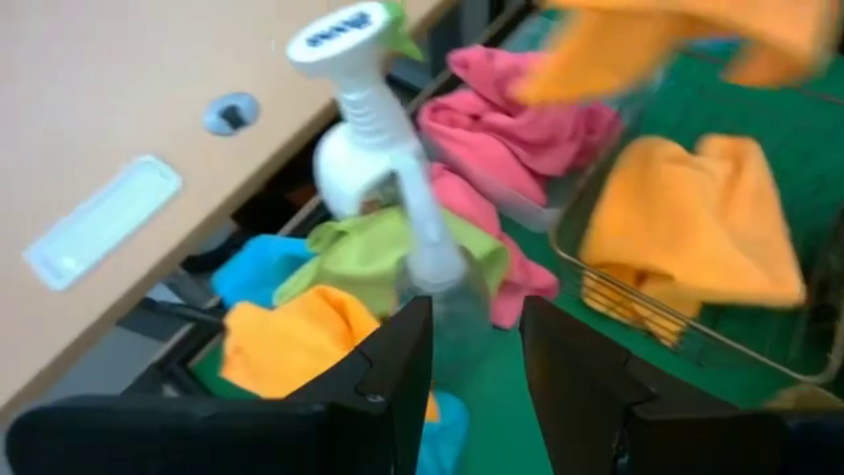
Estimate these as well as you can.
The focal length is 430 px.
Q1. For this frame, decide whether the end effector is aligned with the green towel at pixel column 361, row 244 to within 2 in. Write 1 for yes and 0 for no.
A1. 0

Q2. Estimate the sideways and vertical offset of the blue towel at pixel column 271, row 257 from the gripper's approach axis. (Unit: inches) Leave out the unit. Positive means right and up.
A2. (-6.8, -4.4)

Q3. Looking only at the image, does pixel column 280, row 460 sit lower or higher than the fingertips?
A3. lower

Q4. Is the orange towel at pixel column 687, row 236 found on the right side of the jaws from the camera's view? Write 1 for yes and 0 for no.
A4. 1

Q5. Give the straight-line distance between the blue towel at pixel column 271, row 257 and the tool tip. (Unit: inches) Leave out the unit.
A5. 14.9

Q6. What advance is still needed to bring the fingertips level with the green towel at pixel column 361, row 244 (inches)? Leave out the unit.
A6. 11.0

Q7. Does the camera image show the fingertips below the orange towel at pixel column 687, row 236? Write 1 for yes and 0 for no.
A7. 1

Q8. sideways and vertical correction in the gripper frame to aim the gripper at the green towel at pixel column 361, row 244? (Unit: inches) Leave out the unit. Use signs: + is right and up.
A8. (-2.8, -3.3)

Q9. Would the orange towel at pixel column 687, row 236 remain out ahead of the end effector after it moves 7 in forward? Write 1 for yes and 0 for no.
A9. 1

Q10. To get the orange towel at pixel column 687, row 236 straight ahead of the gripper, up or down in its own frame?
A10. down

